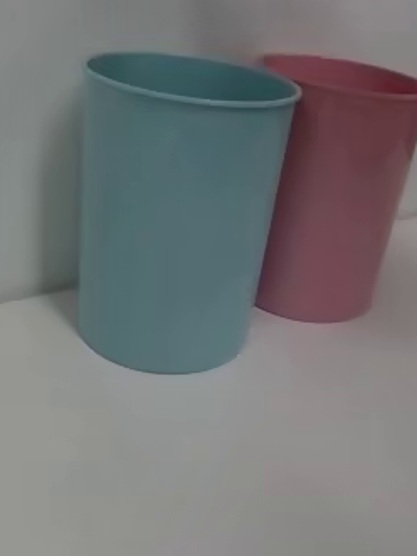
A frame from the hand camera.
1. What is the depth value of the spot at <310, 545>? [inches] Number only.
14
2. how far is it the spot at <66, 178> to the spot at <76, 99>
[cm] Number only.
7
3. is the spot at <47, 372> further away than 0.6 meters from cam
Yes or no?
No
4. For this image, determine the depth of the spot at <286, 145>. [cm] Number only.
52
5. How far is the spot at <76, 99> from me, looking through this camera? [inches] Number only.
21
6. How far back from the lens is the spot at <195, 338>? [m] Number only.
0.50
